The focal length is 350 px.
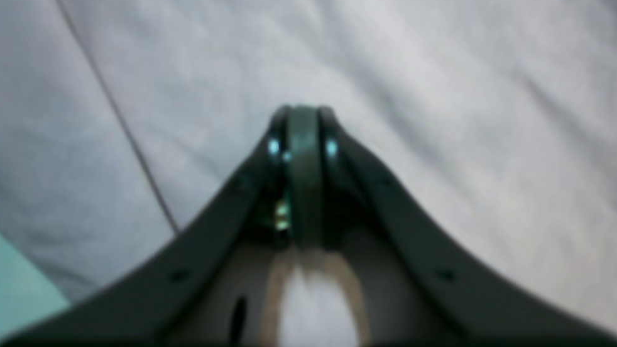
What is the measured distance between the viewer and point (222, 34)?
143mm

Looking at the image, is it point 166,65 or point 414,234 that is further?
point 166,65

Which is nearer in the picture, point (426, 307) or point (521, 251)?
point (426, 307)

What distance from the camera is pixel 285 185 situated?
0.318ft

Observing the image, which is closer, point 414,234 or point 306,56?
point 414,234

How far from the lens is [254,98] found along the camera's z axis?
0.14m

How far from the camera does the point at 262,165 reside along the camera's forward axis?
9.2cm

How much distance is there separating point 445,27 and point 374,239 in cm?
10.1

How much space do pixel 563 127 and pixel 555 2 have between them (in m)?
0.05

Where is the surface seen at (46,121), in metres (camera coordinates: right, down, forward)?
(-0.110, -0.022, 0.146)

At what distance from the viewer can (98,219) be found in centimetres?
14.5

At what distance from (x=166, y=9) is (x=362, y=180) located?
117 mm

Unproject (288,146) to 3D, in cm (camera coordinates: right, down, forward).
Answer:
(-0.5, -0.8, 9.4)

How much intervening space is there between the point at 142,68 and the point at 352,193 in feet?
0.37

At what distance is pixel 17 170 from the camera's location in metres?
0.15

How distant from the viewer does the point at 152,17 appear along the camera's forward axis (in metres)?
0.14

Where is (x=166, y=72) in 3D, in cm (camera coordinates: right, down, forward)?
(-6.0, -4.3, 14.5)

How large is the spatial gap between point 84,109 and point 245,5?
0.08 metres

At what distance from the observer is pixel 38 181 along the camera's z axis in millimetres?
148

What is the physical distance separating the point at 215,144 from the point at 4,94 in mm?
93

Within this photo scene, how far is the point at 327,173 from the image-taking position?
9.5 cm
